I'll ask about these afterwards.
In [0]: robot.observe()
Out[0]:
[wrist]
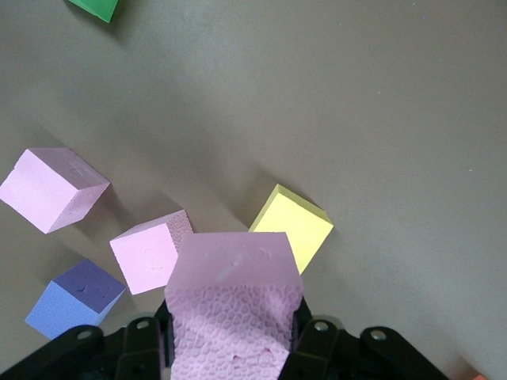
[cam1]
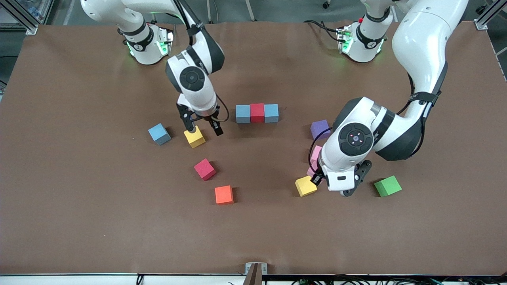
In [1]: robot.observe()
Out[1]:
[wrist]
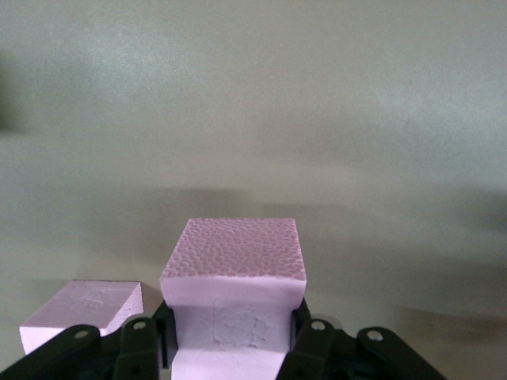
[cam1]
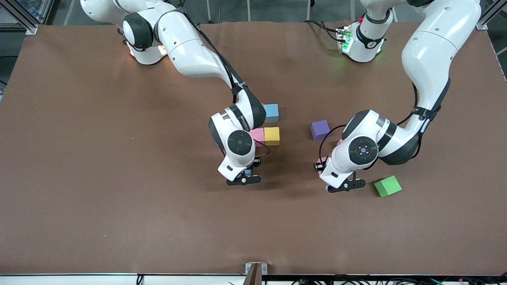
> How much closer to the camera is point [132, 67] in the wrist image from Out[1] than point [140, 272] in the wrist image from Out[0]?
84 mm
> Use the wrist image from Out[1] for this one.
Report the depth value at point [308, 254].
About 253 mm
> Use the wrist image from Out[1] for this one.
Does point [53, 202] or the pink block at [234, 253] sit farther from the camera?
Point [53, 202]
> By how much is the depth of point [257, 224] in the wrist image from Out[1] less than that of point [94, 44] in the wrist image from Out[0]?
163 mm
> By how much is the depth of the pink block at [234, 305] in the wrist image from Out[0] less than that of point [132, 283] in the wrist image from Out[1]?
138 mm
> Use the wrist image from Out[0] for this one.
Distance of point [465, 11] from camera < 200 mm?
No
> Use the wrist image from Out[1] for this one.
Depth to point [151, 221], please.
About 252 mm
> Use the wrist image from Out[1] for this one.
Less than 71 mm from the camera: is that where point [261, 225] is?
No
